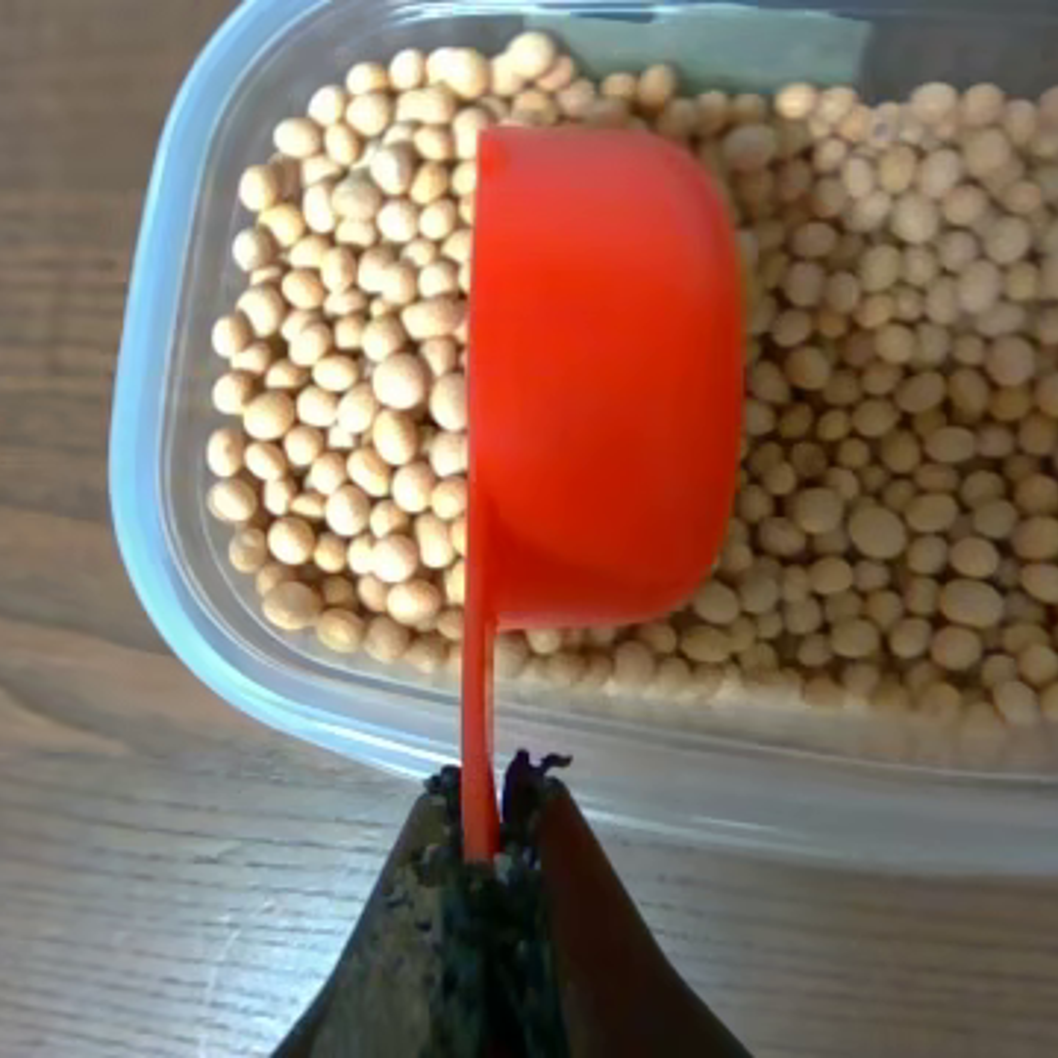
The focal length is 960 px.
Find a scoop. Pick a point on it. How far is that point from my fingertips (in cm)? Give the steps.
Where the fingertips would meet: at (464, 874), depth: about 9.5 cm
Scoop: at (603, 265), depth: about 9.8 cm
Ahead = object depth - fingertip depth = 9.8 - 9.5 = 0.3 cm
Right of the fingertips: about 1.4 cm
Down from the fingertips: about -6.1 cm
Straight-line distance = sqrt(ahead^2 + right^2 + down^2) = sqrt(0.3^2 + 1.4^2 + (-6.1)^2) = 6.3 cm
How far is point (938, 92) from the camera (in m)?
0.136
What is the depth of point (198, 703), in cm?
20.7
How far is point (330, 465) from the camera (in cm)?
14.2
